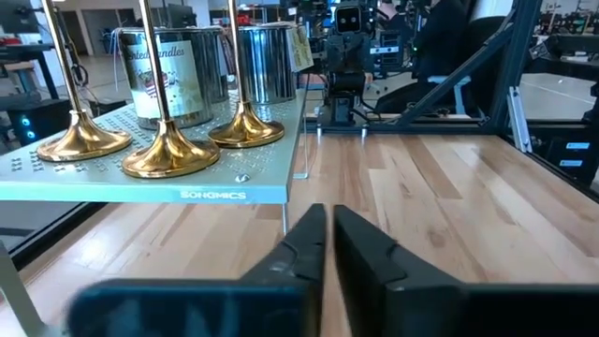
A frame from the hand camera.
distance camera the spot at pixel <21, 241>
358 millimeters
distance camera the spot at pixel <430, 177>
529 millimeters
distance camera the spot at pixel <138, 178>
200 millimeters
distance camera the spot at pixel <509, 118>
692 millimeters
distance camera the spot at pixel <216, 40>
376 millimeters
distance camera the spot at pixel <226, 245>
374 millimeters
